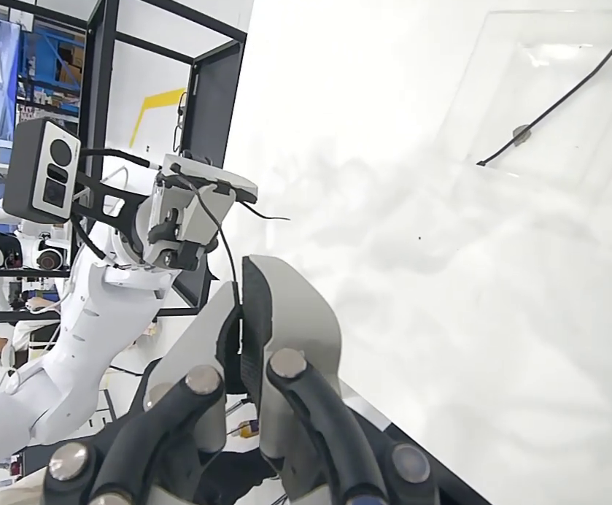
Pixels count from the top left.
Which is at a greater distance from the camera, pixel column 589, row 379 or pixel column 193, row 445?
Pixel column 589, row 379

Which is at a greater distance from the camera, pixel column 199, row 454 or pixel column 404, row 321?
Pixel column 404, row 321

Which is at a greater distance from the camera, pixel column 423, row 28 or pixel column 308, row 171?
Pixel column 308, row 171

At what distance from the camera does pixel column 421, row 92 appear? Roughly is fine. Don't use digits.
Three hundred fifteen millimetres

